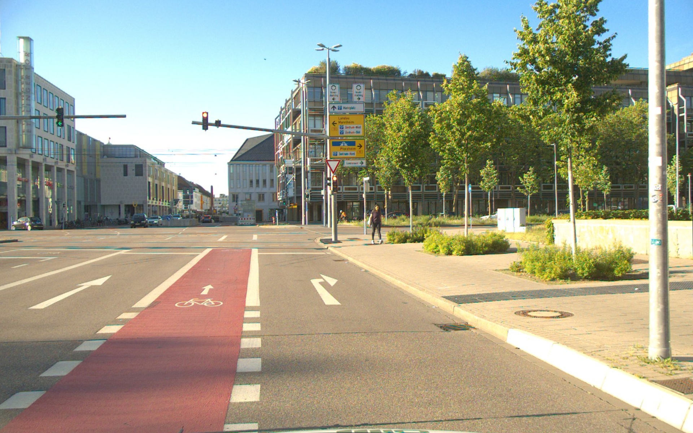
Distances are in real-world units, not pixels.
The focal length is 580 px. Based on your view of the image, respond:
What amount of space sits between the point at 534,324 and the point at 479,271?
21.4 ft

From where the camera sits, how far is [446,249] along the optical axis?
61.9 feet

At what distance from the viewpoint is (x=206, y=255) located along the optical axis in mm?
21201

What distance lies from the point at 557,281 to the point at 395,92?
6983 centimetres

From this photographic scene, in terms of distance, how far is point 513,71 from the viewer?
44.6 feet

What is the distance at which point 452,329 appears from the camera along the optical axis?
804 cm

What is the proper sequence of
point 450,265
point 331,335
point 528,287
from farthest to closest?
point 450,265, point 528,287, point 331,335

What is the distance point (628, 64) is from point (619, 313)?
23.3 ft

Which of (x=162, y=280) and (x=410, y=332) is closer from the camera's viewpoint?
(x=410, y=332)

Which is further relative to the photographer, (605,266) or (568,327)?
(605,266)

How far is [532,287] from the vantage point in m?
10.9

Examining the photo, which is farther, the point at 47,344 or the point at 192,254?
the point at 192,254

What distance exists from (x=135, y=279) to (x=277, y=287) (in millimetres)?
3662

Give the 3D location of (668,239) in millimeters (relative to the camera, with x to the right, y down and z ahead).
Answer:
(2910, 229, 5355)

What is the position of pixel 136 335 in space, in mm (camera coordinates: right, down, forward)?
(-2776, 1492, 7485)

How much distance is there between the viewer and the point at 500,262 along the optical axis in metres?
15.7

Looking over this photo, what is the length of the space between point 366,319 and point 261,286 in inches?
172

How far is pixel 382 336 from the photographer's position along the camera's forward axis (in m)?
7.36

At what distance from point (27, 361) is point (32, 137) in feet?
263

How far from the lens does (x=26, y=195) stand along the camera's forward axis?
79.8m

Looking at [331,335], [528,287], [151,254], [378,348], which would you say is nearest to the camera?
[378,348]

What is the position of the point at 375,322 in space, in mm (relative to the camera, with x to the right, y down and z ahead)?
(343, 1504, 8370)

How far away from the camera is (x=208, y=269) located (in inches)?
636
